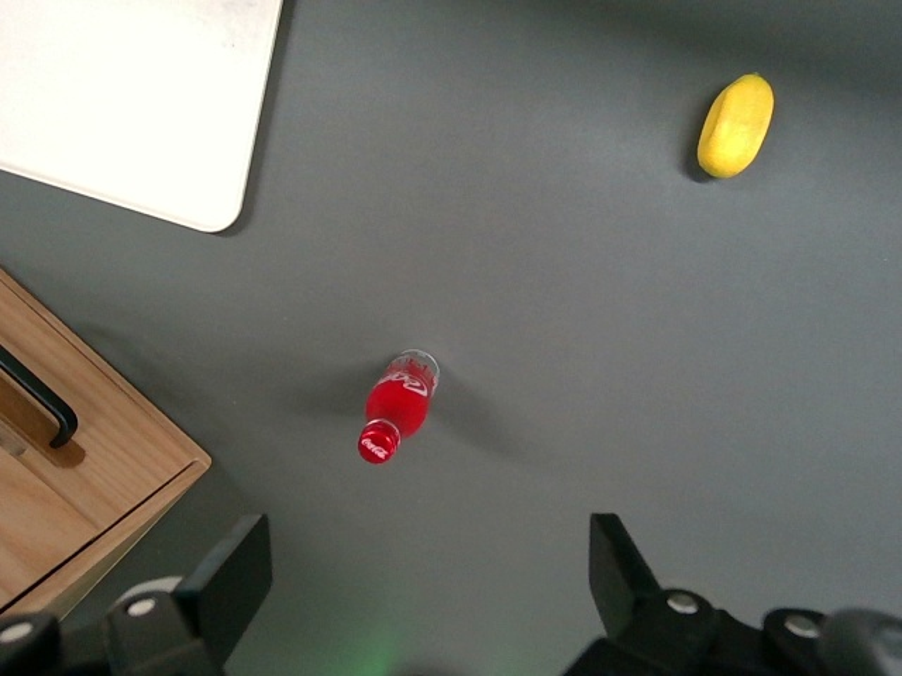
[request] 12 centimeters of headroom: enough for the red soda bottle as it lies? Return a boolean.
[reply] false
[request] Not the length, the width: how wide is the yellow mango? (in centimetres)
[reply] ~5.1 centimeters
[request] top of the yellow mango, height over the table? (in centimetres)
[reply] ~4.7 centimeters
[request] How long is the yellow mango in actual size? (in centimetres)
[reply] ~9.3 centimeters
